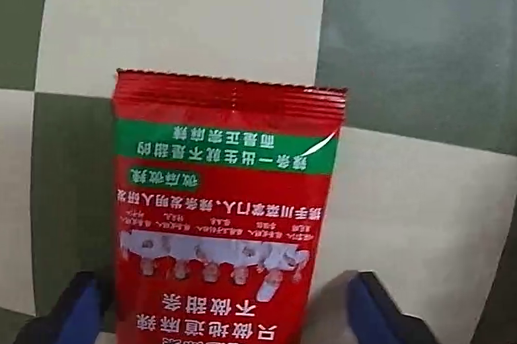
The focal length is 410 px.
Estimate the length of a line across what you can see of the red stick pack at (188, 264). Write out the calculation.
Physical size ≈ 5.2 cm
Endpoints: (116, 258), (310, 276)
Apparent size = sqrt((310 - 116)^2 + (276 - 258)^2) = 195 px
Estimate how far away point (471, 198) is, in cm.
10.9
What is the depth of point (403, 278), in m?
0.113
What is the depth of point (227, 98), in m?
0.097
